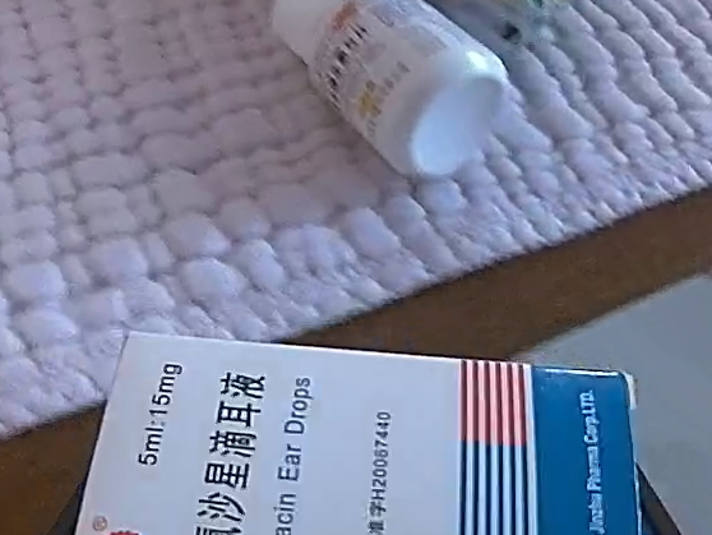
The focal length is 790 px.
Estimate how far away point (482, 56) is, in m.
0.155
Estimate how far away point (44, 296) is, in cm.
15.8
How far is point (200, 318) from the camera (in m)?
0.158
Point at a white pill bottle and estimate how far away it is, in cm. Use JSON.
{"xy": [415, 84], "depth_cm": 15.2}
